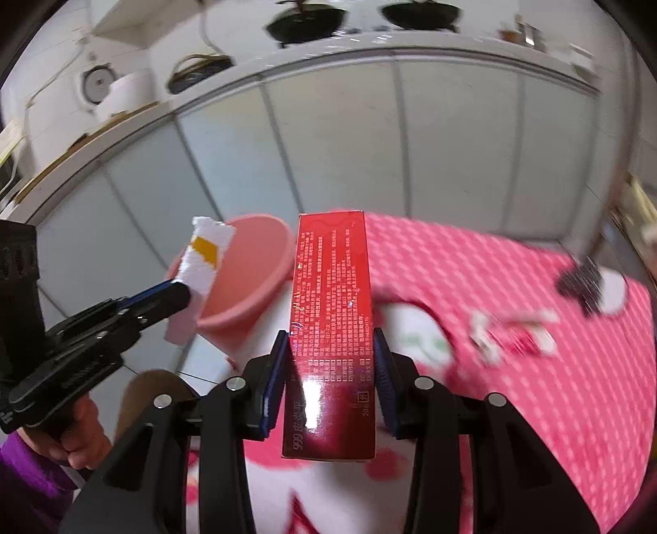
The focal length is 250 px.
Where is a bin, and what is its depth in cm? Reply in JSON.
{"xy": [246, 284], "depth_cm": 49.6}
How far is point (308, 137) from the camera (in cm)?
72.1
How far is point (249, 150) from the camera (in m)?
0.78
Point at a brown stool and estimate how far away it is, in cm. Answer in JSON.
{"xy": [152, 390], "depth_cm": 27.0}
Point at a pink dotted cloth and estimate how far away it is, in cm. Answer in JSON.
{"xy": [472, 267], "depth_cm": 25.0}
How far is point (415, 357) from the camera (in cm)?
20.3
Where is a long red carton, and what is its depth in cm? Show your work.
Location: (331, 312)
Edges: (289, 332), (383, 339)
Span in pixels = √((383 - 289)² + (339 - 332)²) = 94 px
True span ≈ 4.4 cm
Depth = focal length · true span / span in pixels = 250 · 4.4 / 94 = 11.7 cm
